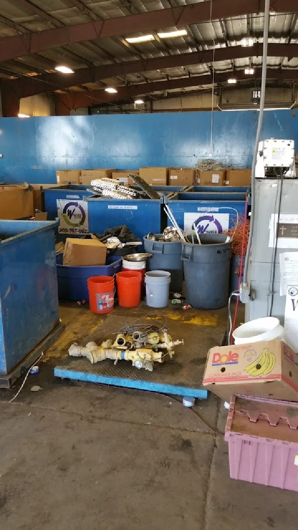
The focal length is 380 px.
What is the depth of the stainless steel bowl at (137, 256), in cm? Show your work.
Edge pixels: (122, 258), (152, 255)
Real span ≈ 31.3 cm
Apparent span = sqrt((152 - 122)^2 + (258 - 255)^2) = 30 px
Depth = focal length * real span / apparent span = 380 * 31.3 / 30 = 396.5 cm
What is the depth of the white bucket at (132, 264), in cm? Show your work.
Edge pixels: (122, 264), (145, 266)
Real span ≈ 24.9 cm
Apparent span = sqrt((145 - 122)^2 + (266 - 264)^2) = 23 px
Depth = focal length * real span / apparent span = 380 * 24.9 / 23 = 411.4 cm
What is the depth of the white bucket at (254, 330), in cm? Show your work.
Edge pixels: (232, 333), (283, 327)
Real span ≈ 30.0 cm
Apparent span = sqrt((283 - 232)^2 + (333 - 327)^2) = 51 px
Depth = focal length * real span / apparent span = 380 * 30.0 / 51 = 223.5 cm
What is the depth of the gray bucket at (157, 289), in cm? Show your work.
Edge pixels: (157, 270), (157, 308)
Real span ≈ 37.8 cm
Apparent span = 308 - 270 = 38 px
Depth = focal length * real span / apparent span = 380 * 37.8 / 38 = 378.0 cm
